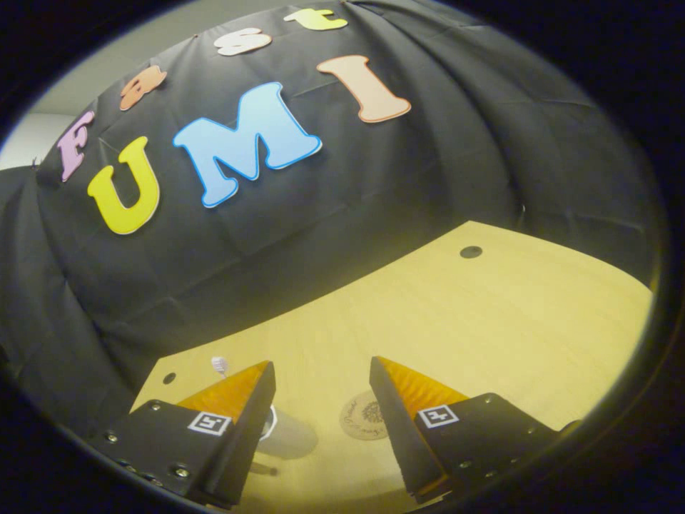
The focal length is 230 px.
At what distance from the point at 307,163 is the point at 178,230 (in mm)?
409

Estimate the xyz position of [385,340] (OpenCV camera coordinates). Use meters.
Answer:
(0.077, 0.161, 0.362)

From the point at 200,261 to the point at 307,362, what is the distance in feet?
1.396

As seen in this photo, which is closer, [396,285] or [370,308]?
[370,308]

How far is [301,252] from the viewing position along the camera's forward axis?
590 mm

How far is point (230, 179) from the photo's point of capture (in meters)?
0.503

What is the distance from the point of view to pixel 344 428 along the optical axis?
0.713 ft

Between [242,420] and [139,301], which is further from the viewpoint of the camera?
[139,301]

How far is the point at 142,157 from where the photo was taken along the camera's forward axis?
0.417m

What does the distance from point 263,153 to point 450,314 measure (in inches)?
22.79

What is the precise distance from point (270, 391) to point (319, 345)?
1.003 feet

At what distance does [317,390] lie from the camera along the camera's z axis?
0.303 m

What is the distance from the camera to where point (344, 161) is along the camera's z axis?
0.541m

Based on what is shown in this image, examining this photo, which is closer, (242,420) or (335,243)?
(242,420)

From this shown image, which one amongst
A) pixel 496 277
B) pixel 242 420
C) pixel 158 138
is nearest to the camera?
pixel 242 420

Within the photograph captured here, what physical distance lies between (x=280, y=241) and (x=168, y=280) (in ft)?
1.249

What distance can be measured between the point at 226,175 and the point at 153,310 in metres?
0.556

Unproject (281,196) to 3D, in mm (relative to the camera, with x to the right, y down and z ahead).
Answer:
(-150, -173, 541)

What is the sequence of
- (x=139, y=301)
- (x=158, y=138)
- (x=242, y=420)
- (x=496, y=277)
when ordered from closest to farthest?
(x=242, y=420)
(x=496, y=277)
(x=158, y=138)
(x=139, y=301)

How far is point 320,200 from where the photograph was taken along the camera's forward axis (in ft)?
1.839

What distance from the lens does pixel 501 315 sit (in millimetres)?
295

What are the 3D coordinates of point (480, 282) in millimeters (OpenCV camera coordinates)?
(275, 54, 391)

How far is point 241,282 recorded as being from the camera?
584 millimetres
